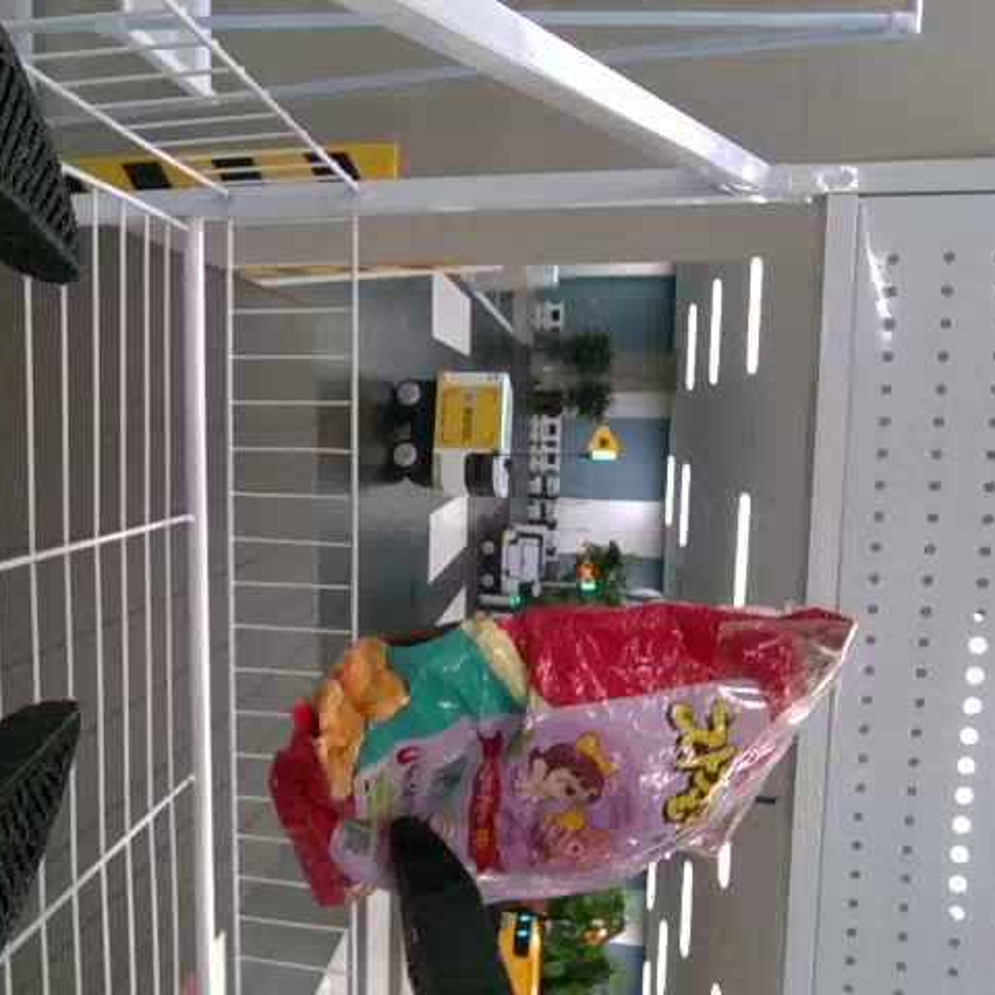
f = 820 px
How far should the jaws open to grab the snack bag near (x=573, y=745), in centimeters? 11.5 cm or so.
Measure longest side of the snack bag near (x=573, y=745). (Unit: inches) It's about 8.1 in long.
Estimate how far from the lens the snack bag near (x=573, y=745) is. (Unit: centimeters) I'd estimate 30.1 cm.
